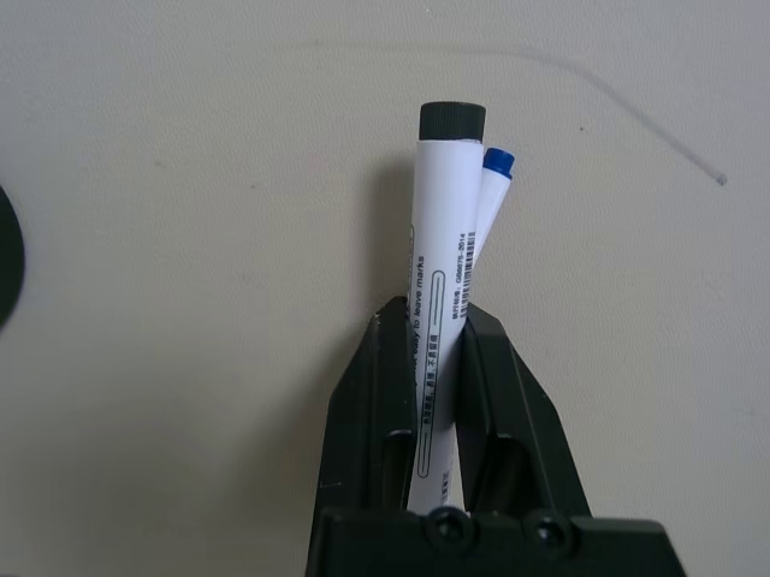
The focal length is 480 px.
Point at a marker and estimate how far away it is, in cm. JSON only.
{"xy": [450, 150], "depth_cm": 9.3}
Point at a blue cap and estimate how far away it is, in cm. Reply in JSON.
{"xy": [498, 161], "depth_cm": 11.4}
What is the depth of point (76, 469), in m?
0.127
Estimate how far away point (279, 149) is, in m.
0.118
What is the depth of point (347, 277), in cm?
12.3
